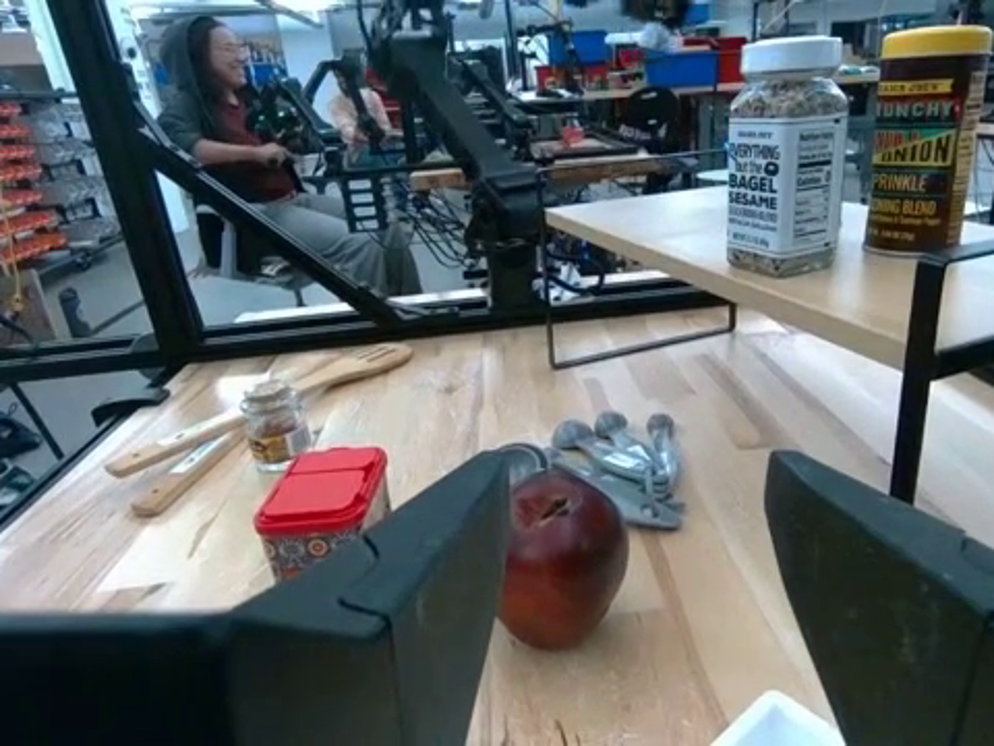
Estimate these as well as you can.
Where is the lid located at (794, 52) relative to my fingertips, in my own frame?
=> I'd say 94 millimetres right, 89 millimetres up and 267 millimetres forward.
Homework: in the wrist camera image, how far above or below the gripper axis is the red square tin located at (328, 500)?
=> Go 99 millimetres down.
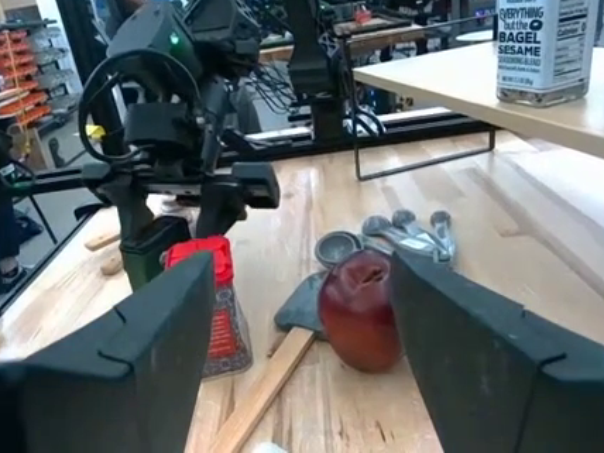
Where is the red apple located at (353, 299) relative to my fingertips, in my own frame?
=> I'd say 43 millimetres right, 98 millimetres down and 143 millimetres forward.
